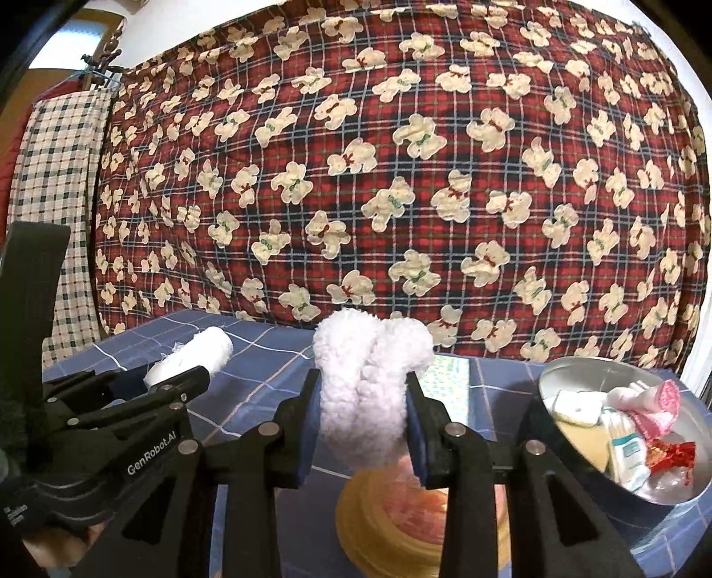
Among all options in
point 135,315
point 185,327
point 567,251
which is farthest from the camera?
point 135,315

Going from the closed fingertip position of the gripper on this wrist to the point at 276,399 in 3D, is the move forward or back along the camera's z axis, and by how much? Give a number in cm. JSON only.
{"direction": "forward", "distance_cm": 15.8}

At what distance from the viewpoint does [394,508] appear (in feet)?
0.387

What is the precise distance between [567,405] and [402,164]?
1.203 feet

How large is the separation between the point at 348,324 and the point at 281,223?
351 millimetres

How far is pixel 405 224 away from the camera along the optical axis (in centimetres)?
38.6

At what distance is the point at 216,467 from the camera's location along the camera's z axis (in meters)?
0.062

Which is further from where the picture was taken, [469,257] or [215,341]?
[469,257]

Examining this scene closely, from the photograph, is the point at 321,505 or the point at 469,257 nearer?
the point at 321,505

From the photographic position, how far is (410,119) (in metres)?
0.329

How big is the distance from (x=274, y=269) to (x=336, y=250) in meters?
0.117

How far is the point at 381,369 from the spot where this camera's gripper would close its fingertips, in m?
0.026

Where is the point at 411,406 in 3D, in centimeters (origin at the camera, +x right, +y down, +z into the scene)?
(1.9, 3.6, 9.3)

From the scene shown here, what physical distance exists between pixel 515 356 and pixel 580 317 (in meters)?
0.145

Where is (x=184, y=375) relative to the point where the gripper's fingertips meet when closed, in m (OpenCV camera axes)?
(-0.111, 0.007, 0.014)

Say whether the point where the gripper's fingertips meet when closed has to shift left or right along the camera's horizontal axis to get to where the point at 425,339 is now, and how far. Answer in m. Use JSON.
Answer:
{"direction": "right", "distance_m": 0.029}

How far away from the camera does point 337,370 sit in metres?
0.113

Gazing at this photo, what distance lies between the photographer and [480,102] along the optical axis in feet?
0.970

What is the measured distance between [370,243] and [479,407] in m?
0.277

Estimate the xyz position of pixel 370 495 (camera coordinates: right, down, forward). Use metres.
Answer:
(0.006, 0.106, 0.127)

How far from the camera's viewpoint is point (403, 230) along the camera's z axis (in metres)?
0.390

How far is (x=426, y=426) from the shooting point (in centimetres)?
8.0

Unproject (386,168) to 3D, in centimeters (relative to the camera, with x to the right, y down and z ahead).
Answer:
(3.9, -20.0, 36.2)

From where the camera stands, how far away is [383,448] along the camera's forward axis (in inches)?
3.81

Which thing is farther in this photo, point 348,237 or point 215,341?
point 348,237

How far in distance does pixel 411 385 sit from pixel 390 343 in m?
0.022

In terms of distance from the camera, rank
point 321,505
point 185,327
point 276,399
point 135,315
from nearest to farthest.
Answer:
point 321,505
point 276,399
point 185,327
point 135,315
